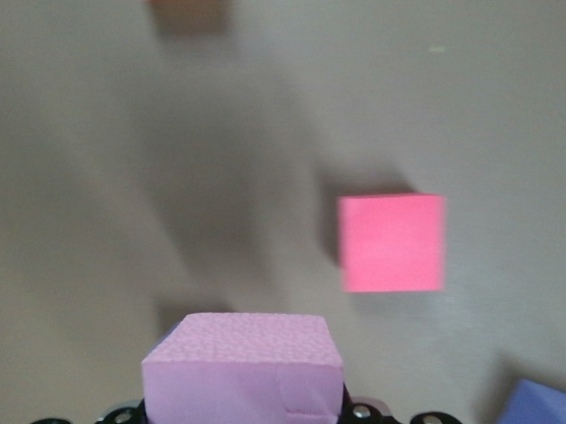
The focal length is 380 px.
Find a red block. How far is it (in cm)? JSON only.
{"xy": [393, 243], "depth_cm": 23.3}
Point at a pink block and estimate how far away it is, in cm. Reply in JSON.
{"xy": [244, 388], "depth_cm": 10.8}
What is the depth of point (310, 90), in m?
0.283
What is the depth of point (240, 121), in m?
0.293
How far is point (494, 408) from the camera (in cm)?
30.2
